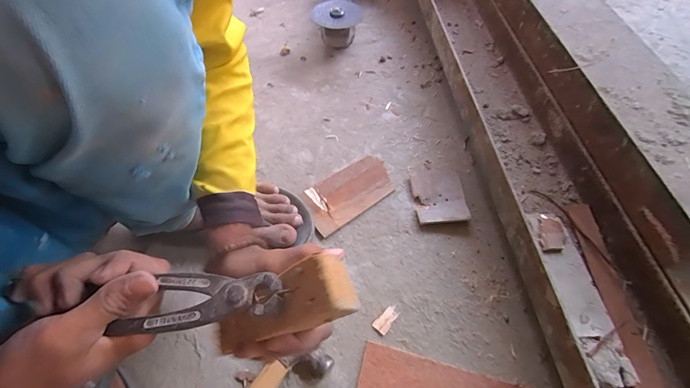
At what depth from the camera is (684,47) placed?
28.85 inches

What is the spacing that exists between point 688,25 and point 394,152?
2.574ft

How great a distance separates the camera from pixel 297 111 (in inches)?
24.99

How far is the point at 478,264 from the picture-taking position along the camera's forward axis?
46.2cm

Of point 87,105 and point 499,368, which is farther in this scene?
point 499,368

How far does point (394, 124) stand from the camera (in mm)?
615

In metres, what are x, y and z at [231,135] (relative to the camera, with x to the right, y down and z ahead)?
(-0.106, -0.055, 0.320)

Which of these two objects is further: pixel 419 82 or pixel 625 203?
pixel 419 82

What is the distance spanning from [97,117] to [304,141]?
454 millimetres

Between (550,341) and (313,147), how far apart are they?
428 mm

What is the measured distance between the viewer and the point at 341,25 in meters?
0.639

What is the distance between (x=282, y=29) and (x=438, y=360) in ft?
2.426

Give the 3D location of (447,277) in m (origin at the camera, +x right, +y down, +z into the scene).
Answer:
(0.137, 0.112, 0.454)

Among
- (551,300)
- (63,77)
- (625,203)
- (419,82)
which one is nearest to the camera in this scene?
(63,77)

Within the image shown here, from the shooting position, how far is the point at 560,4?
0.551 meters

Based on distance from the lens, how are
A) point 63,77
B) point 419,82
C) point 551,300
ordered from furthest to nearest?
point 419,82 → point 551,300 → point 63,77

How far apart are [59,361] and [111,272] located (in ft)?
0.178

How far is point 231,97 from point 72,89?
0.675 ft

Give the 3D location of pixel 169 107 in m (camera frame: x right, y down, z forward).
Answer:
(-0.092, -0.045, 0.178)

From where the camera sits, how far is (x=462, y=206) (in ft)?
1.648

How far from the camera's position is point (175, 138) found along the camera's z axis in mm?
214

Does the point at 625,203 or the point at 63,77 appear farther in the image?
the point at 625,203

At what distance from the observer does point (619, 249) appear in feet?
1.338
